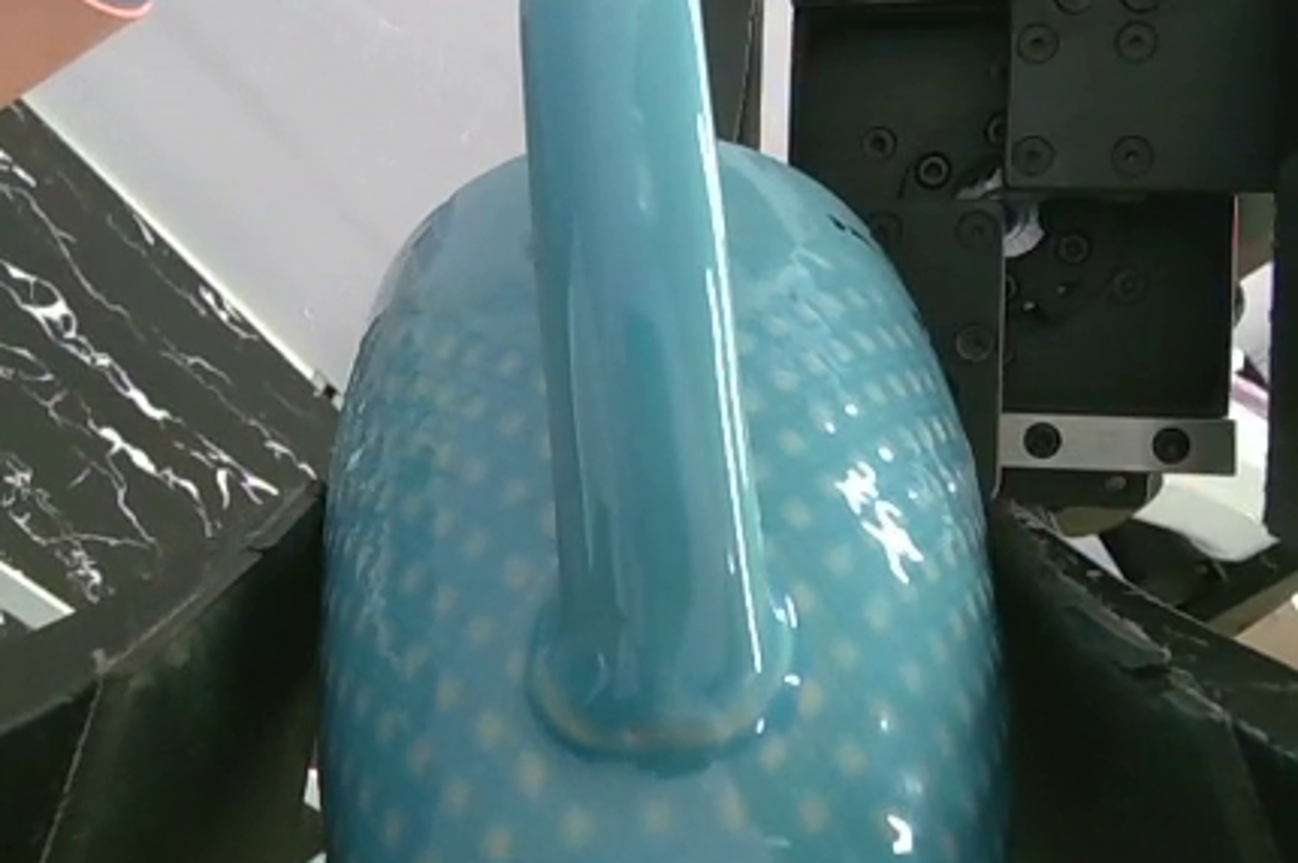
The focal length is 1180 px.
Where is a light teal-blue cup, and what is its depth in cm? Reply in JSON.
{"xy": [665, 734], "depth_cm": 8.2}
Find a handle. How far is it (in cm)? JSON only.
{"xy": [665, 641], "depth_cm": 8.3}
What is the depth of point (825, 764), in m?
0.086
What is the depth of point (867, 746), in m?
0.088
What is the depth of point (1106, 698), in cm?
9.8
